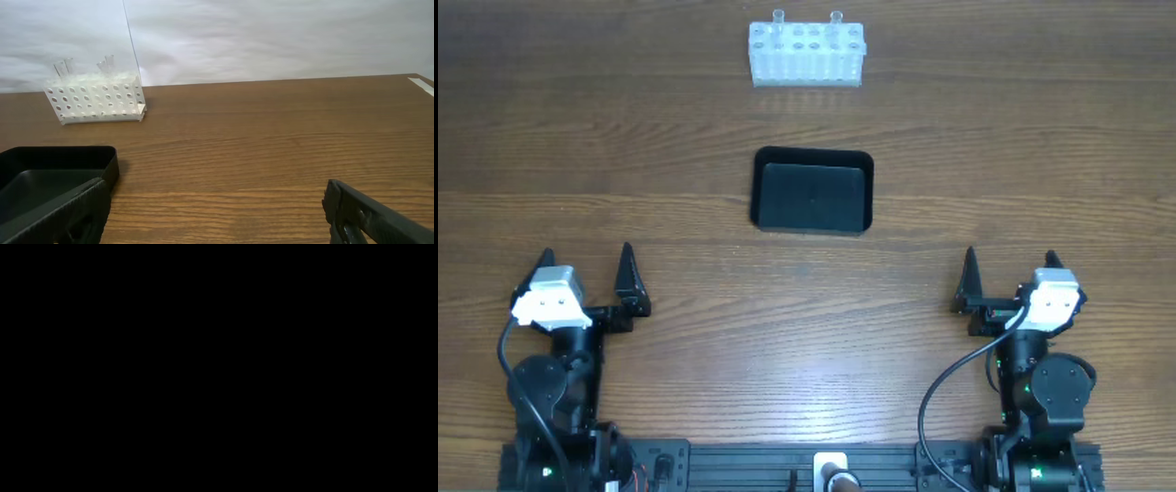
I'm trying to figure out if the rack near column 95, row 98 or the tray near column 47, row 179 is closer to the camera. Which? The tray is closer to the camera.
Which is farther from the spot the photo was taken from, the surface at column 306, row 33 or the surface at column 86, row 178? Farther: the surface at column 306, row 33
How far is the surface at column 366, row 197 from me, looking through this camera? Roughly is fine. It's about 8 centimetres away.
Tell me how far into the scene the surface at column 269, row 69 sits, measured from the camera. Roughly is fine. That's 61 centimetres.
